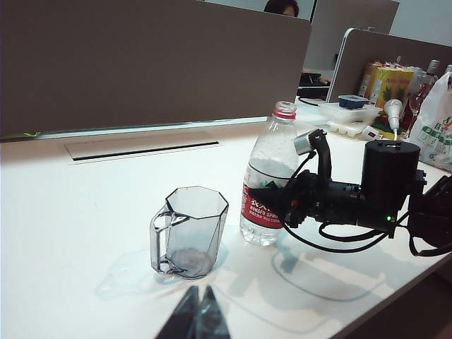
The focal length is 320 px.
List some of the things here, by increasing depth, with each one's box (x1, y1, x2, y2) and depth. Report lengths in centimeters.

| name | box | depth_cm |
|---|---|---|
| clear plastic mug | [150, 186, 229, 279] | 39.6 |
| grey desk divider | [0, 0, 310, 135] | 73.9 |
| white plastic bag | [408, 72, 452, 172] | 98.7 |
| clear plastic food container | [319, 102, 382, 124] | 117.2 |
| white light bulb | [383, 99, 403, 130] | 122.0 |
| yellow juice carton | [369, 66, 414, 108] | 125.4 |
| grey desk divider | [326, 29, 452, 102] | 126.6 |

